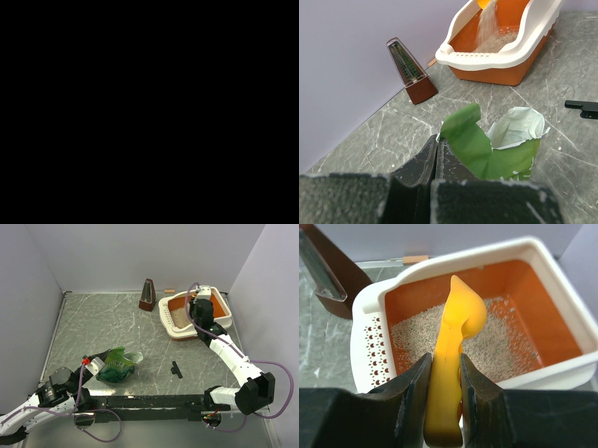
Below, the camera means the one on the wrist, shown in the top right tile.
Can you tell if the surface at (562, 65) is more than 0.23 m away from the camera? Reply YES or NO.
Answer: YES.
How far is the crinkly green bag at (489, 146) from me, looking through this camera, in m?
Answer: 0.203 m.
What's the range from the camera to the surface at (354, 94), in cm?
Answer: 69.8 cm.
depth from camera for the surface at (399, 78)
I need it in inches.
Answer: 31.0 in.
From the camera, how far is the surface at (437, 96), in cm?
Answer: 66.2 cm.
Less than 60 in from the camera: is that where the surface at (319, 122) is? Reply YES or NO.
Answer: YES.
